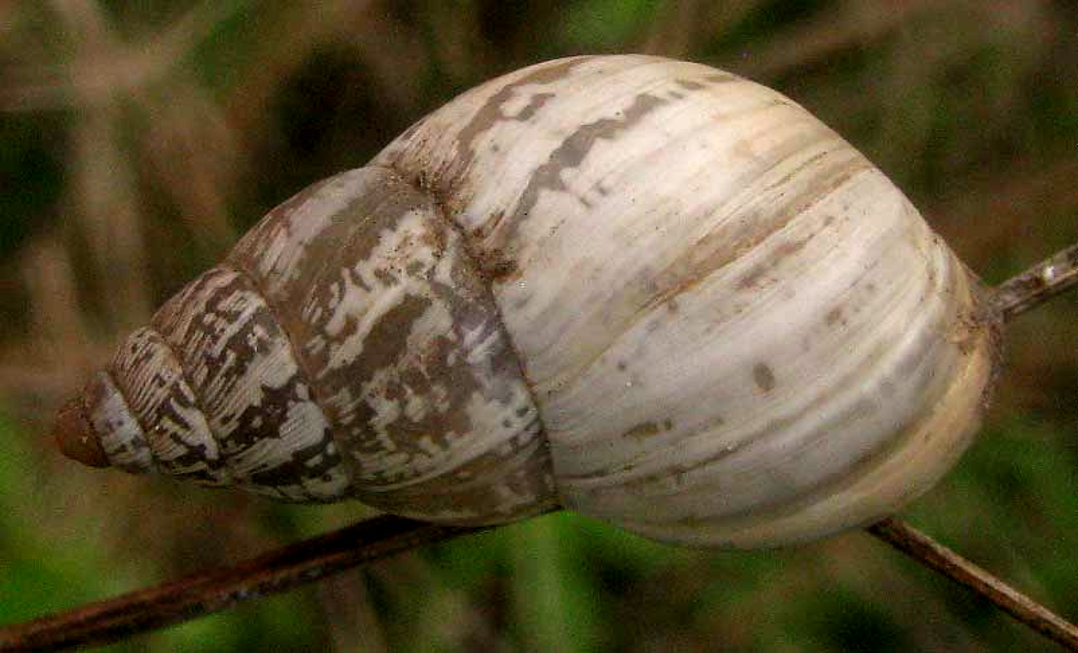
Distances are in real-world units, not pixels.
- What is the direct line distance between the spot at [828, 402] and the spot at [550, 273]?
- 0.3 inches
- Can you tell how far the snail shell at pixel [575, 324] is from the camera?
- 1.3 inches
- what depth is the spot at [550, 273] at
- 1.3 inches
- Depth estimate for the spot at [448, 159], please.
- 1.4 inches
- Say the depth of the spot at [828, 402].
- 1.3 inches
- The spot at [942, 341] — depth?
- 1.4 inches
